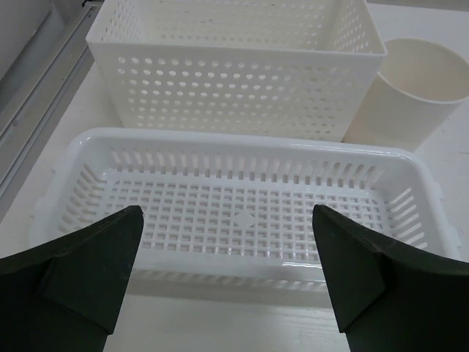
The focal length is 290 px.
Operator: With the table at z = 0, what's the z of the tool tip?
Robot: approximately 2.8in
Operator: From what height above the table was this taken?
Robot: approximately 8.2in
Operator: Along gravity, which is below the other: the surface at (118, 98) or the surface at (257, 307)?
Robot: the surface at (257, 307)
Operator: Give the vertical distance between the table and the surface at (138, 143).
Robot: approximately 0.8in
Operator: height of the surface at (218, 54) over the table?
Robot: approximately 3.4in
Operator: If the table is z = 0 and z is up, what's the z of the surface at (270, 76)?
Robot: approximately 2.8in
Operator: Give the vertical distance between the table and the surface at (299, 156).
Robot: approximately 0.7in
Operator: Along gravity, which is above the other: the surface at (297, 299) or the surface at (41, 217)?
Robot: the surface at (41, 217)
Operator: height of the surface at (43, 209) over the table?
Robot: approximately 1.5in
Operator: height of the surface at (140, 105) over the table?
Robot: approximately 1.3in
